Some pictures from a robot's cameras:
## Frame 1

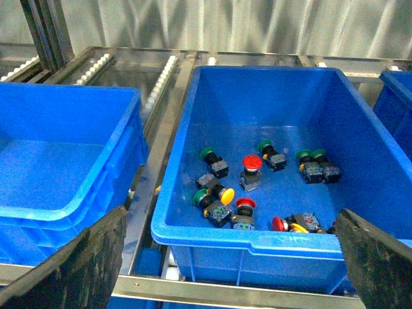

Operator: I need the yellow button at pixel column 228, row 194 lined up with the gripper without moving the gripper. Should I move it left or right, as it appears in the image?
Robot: left
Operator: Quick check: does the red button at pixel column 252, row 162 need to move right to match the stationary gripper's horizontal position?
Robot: no
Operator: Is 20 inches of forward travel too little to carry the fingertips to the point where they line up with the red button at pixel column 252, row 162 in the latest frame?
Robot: no
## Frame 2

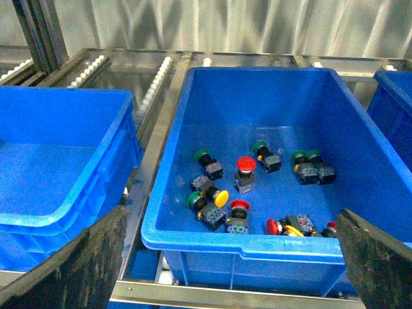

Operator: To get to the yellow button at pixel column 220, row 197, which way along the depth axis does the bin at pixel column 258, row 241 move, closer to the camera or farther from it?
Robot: farther
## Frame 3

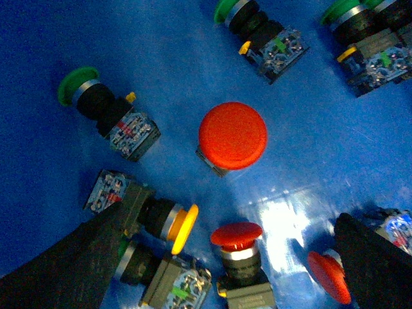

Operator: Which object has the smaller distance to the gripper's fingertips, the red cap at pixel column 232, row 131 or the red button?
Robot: the red cap
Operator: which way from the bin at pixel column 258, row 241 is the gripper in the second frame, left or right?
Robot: left
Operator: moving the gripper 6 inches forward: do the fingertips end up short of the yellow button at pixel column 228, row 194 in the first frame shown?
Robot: yes
